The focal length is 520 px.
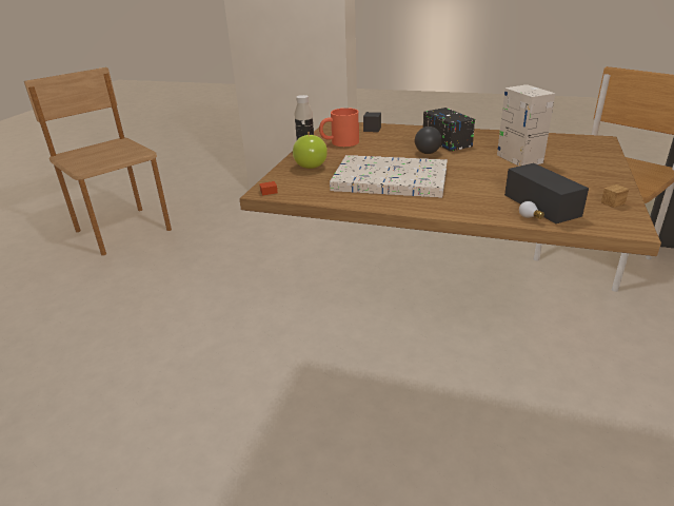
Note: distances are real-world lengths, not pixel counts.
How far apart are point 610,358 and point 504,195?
1.23 meters

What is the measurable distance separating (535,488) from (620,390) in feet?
1.83

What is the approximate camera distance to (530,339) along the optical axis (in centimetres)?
207.6

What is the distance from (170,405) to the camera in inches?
72.83

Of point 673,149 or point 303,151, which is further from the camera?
point 673,149

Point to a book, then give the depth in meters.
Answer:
(390,176), 1.135 meters

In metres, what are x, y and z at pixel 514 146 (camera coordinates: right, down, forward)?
(0.410, -0.247, 1.211)

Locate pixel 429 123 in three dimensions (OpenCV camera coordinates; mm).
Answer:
(241, -337, 1368)

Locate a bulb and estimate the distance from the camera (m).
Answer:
(530,211), 0.969 m

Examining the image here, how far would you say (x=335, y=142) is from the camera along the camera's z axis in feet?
4.53

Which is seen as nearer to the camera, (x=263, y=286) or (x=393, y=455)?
(x=393, y=455)

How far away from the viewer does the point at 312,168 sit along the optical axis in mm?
1236

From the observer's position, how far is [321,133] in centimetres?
136.3

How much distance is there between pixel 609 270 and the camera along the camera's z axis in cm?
248.1

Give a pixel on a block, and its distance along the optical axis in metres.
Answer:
(614, 195), 1.003 metres

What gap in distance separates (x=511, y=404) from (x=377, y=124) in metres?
1.05

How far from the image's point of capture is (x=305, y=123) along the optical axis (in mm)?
1333

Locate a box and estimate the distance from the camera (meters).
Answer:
(547, 192), 0.966 meters

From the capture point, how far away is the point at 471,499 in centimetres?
149.7

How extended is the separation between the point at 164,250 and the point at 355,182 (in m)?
1.96
